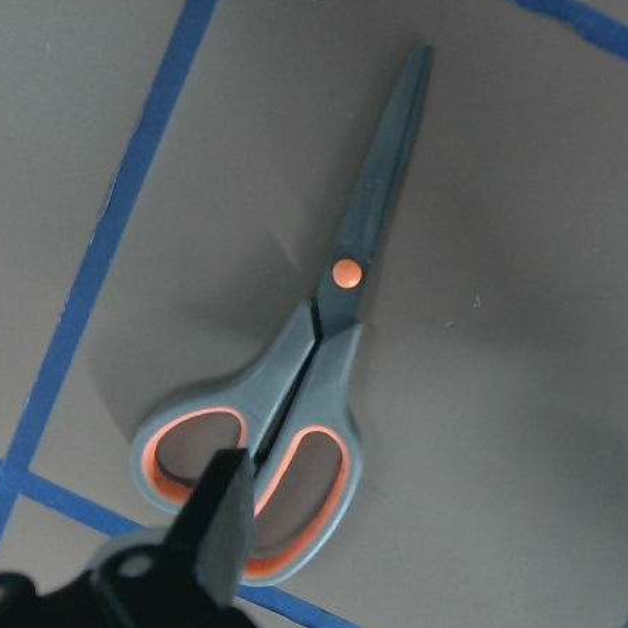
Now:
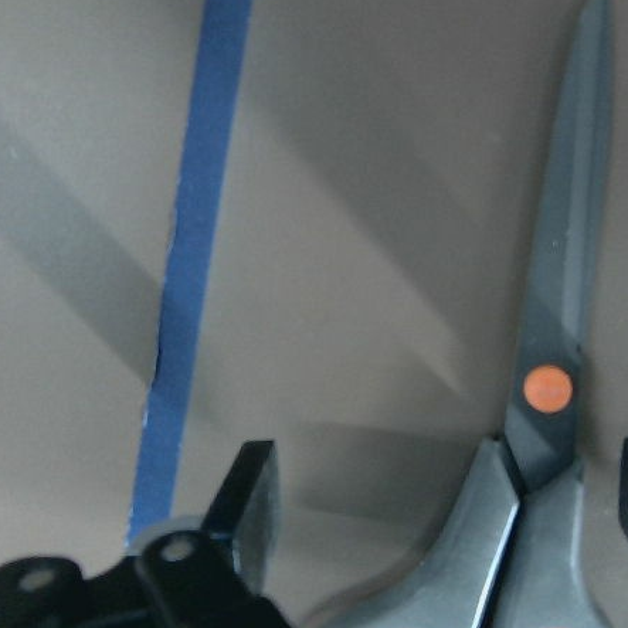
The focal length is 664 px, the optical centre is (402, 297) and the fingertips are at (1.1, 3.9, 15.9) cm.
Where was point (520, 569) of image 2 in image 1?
[308, 382]
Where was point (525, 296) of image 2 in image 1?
[345, 215]
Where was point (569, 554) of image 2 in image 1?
[339, 380]
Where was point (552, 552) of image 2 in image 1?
[329, 376]
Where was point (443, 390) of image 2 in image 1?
[284, 261]
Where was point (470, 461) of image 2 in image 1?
[292, 310]
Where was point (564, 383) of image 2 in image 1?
[357, 272]
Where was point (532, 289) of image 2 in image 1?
[350, 211]
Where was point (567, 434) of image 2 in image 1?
[353, 304]
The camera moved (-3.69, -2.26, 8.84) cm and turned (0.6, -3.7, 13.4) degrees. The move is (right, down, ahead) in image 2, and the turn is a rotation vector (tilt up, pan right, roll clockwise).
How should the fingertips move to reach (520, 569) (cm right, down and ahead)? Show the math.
In image 1: (308, 382)
Lens distortion: small
With the camera's turn undone = (308, 382) rotated by (-0.6, 3.7, -13.4) degrees = (374, 403)
Shift in y = 403 - 569 = -166 px
Pixels from centre = 403 - 297 = 106 px
Depth = (focal length × move down - pixels from centre × move ahead) / shift = (664 × (-2.26) - 106 × 8.84) / (-166) = (-1500.64 - 937.04) / (-166) = -2437.68 / (-166) = 14.7 cm
Right of the camera = (x - centre x) × depth / focal length = (520 - 402) × 14.7 / 664 = 2.6 cm
Down from the camera = (y - centre y) × depth / focal length = (569 - 297) × 14.7 / 664 = 6.0 cm
From the fingertips = (right, down, depth) - fingertips = (2.6, 6.0, 14.7) - (1.1, 3.9, 15.9) = (1.5, 2.1, -1.2) cm
Between the fingers? no
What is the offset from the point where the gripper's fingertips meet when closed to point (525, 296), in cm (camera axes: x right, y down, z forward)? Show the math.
In image 1: (345, 215)
Lens distortion: small
With the camera's turn undone = (345, 215) rotated by (-0.6, 3.7, -13.4) degrees = (371, 233)
Shift in x = 371 - 525 = -154 px
Pixels from centre = 371 - 402 = -31 px
Depth = (focal length × move right - pixels from centre × move ahead) / shift = (664 × (-3.69) - (-31) × 8.84) / (-154) = (-2450.16 - (-274.04)) / (-154) = -2176.12 / (-154) = 14.1 cm
Right of the camera = (x - centre x) × depth / focal length = (525 - 402) × 14.1 / 664 = 2.6 cm
Down from the camera = (y - centre y) × depth / focal length = (296 - 297) × 14.1 / 664 = 0.0 cm
From the fingertips = (right, down, depth) - fingertips = (2.6, 0.0, 14.1) - (1.1, 3.9, 15.9) = (1.5, -3.9, -1.8) cm
Between the fingers? no
